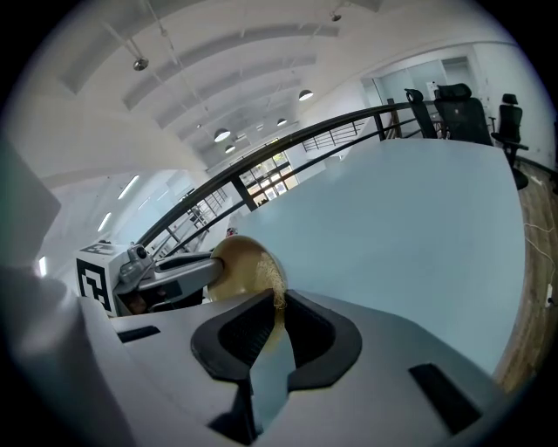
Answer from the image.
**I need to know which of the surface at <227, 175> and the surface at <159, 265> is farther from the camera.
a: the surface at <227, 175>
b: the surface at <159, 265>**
a

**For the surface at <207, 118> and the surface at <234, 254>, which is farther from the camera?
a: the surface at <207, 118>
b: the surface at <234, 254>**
a

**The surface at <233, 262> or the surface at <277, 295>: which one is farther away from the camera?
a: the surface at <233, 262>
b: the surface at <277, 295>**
a

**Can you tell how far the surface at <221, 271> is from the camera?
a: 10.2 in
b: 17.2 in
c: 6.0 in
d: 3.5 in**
c

